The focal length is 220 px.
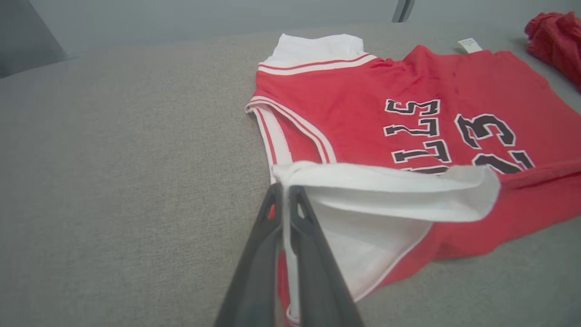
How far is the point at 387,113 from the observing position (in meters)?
0.23

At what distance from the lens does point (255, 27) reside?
62.9 centimetres

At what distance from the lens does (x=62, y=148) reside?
20.5 cm

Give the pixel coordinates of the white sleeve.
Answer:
(386, 182)

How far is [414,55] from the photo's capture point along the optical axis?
11.15 inches

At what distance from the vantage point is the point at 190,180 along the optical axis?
0.19 metres

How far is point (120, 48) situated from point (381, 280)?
0.44m

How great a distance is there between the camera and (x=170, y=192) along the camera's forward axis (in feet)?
0.61

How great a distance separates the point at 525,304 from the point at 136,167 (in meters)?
0.35

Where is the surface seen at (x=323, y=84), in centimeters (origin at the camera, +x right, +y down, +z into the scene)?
(3.9, -10.3, 25.7)

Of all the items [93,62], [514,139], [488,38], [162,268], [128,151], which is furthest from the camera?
[488,38]

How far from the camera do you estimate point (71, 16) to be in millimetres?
497

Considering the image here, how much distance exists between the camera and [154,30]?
0.57 metres

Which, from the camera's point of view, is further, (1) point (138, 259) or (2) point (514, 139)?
(2) point (514, 139)

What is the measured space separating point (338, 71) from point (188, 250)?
24.7cm

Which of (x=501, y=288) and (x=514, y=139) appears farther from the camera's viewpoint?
(x=514, y=139)

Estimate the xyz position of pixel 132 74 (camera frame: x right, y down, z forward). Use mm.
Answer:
(-200, -126, 276)

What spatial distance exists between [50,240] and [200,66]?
239mm
